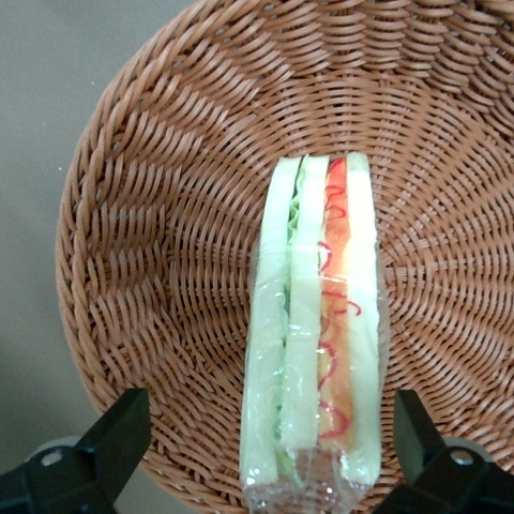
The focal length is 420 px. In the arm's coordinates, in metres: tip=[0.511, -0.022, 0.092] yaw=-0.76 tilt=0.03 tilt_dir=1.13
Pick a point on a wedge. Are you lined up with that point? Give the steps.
Wedge: pixel (314, 343)
Going straight down, the gripper lands at: (275, 395)
Error right in the picture ≈ 0.015 m
Error up in the picture ≈ 0.024 m
Picture right, in the arm's axes = (cos(yaw), sin(yaw)) = (cos(-0.76), sin(-0.76)) = (0.725, -0.689)
Picture up, in the arm's axes = (-sin(yaw), cos(yaw)) = (0.689, 0.725)
Move = error right × picture right + error up × picture up = 0.015 × (0.725, -0.689) + 0.024 × (0.689, 0.725) = (0.027, 0.007) m
Goal = tip + move = (0.511, -0.022) + (0.027, 0.007) = (0.538, -0.015) m
Length of the move = √(0.027² + 0.007²) = 0.028 m
Lined up (within 0.02 m)? 0.028 ≥ 0.02, so no
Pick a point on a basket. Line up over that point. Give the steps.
Basket: pixel (496, 214)
Going straight down, the gripper lands at: (275, 395)
Error right in the picture ≈ 0.117 m
Error up in the picture ≈ 0.068 m
Picture right, in the arm's axes = (cos(yaw), sin(yaw)) = (cos(-0.76), sin(-0.76)) = (0.725, -0.689)
Picture up, in the arm's axes = (-sin(yaw), cos(yaw)) = (0.689, 0.725)
Move = error right × picture right + error up × picture up = 0.117 × (0.725, -0.689) + 0.068 × (0.689, 0.725) = (0.132, -0.031) m
Goal = tip + move = (0.511, -0.022) + (0.132, -0.031) = (0.643, -0.053) m
Length of the move = √(0.132² + (-0.031)²) = 0.136 m
Lined up to begin with (within 0.02 m)? 0.136 ≥ 0.02, so no
